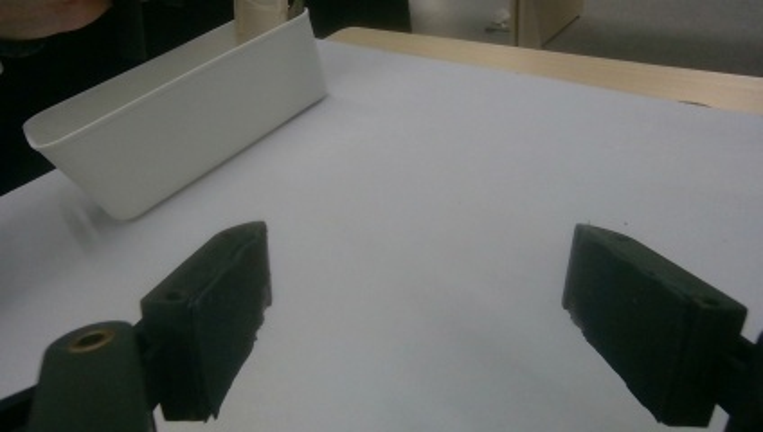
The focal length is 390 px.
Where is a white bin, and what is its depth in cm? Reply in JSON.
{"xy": [179, 107], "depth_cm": 35.0}
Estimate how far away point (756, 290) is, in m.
0.198
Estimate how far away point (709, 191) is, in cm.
24.7
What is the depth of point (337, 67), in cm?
51.4
